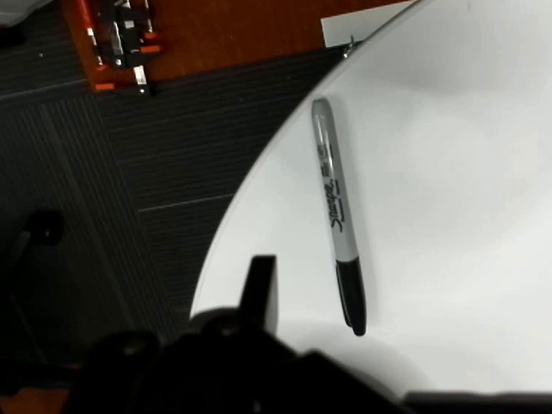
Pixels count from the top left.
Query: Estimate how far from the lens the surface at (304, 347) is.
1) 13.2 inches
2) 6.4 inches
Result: 1
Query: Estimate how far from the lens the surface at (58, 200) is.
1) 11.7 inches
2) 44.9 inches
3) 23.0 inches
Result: 2
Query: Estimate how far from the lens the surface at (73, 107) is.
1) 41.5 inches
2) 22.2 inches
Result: 1
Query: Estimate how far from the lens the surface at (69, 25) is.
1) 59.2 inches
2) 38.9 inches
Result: 2
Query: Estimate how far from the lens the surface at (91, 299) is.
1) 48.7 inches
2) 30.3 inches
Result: 1
